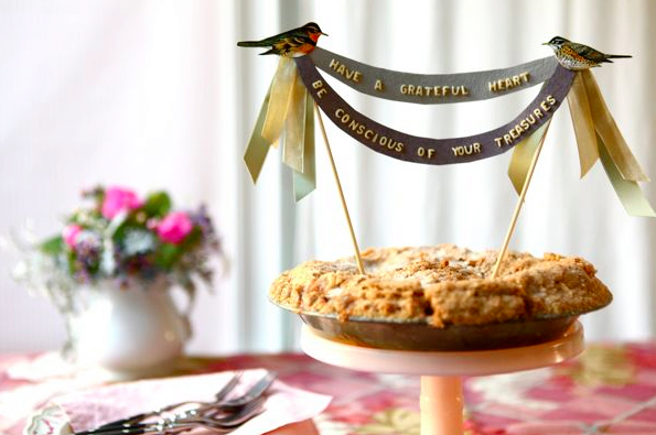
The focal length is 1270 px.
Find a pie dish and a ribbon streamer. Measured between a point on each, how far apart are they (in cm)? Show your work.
Pie dish: at (441, 297), depth ~ 87.6 cm
Ribbon streamer: at (605, 144), depth ~ 96.6 cm
Difference across the image ~ 17.2 cm
Depth difference = 96.6 - 87.6 = 9.0 cm
Straight-line distance = sqrt(difference across the image**2 + depth difference**2) = sqrt(17.2**2 + 9.0**2) = 19.4 cm
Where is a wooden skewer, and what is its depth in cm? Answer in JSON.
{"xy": [341, 193], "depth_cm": 99.5}
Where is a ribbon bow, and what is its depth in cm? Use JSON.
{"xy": [286, 129], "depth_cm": 100.0}
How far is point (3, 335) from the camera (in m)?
1.80
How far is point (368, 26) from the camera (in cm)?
167.8
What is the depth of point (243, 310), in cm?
177.5
